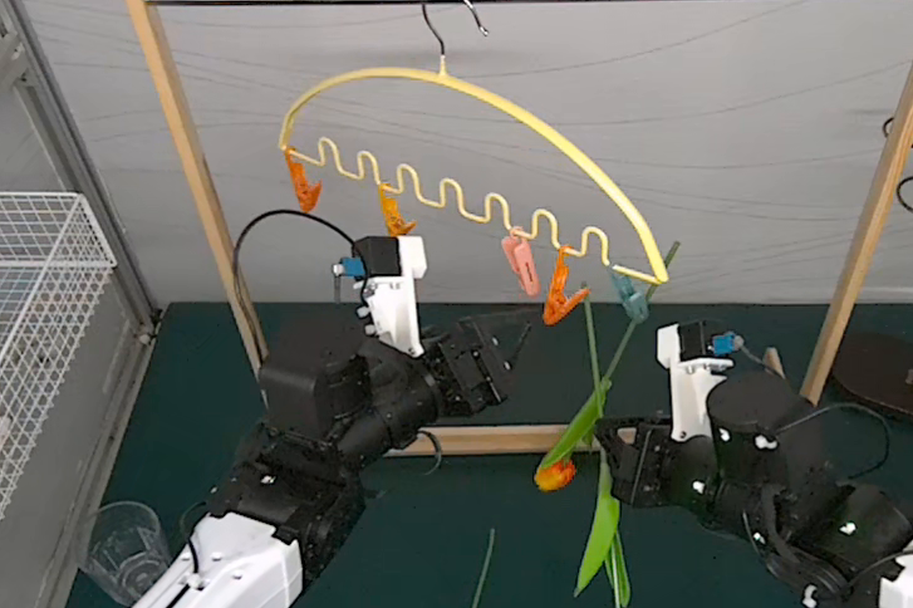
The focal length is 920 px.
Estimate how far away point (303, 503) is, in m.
0.588
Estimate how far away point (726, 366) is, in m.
0.706
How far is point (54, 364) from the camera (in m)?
0.737
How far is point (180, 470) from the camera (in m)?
1.073
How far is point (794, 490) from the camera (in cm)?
59.3
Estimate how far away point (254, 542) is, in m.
0.556
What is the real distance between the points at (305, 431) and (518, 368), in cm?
17.1
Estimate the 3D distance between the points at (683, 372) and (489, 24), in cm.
29.8
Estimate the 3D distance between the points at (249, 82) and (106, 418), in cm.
48.1
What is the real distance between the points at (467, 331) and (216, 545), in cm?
23.5
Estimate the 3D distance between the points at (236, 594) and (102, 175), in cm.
77.5
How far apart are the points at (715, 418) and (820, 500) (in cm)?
9.6
